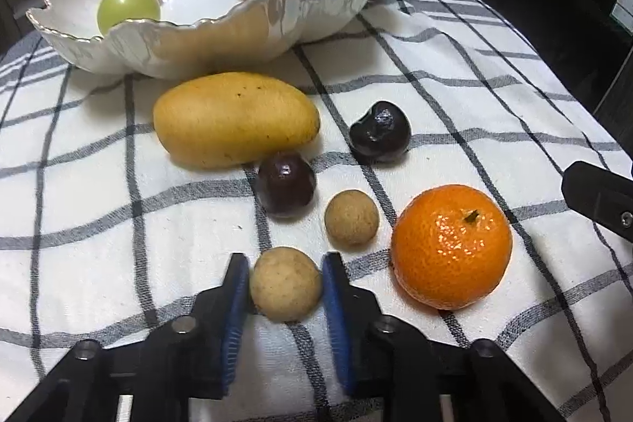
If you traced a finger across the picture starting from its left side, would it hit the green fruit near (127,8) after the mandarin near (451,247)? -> No
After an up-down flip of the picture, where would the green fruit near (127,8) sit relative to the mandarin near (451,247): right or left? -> Left
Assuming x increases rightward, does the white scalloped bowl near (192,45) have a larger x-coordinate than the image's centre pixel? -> No
